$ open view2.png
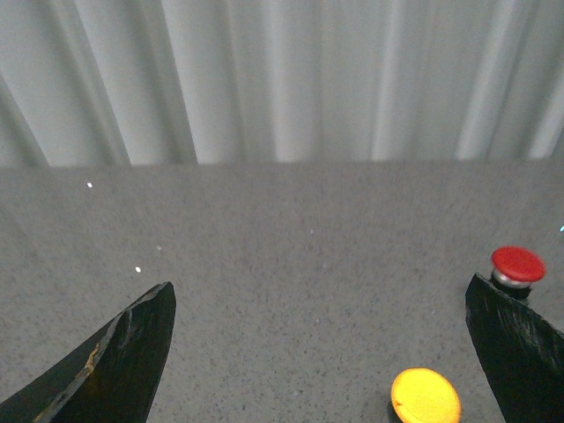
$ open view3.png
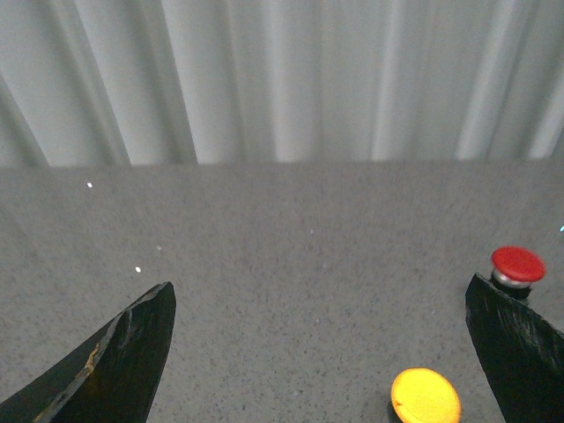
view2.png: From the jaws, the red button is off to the right as seen in the photo.
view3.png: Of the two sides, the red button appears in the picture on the right.
